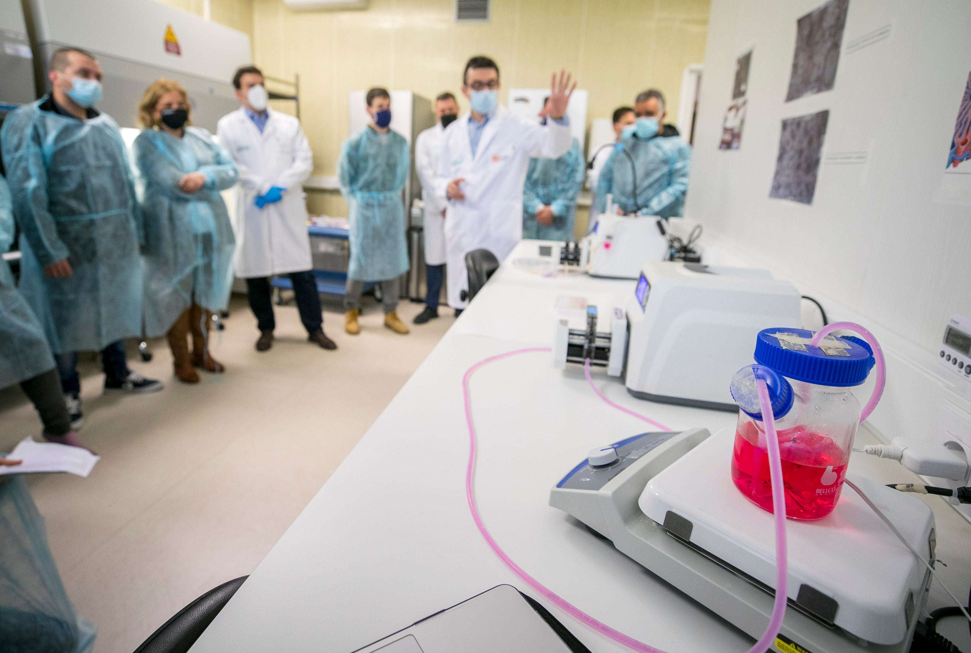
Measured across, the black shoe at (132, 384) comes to 10 cm.
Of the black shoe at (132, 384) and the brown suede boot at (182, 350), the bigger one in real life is the brown suede boot.
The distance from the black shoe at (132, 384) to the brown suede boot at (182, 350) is 26 cm.
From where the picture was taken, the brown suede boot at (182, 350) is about 297 cm away.
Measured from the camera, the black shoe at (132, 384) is 286 cm away.
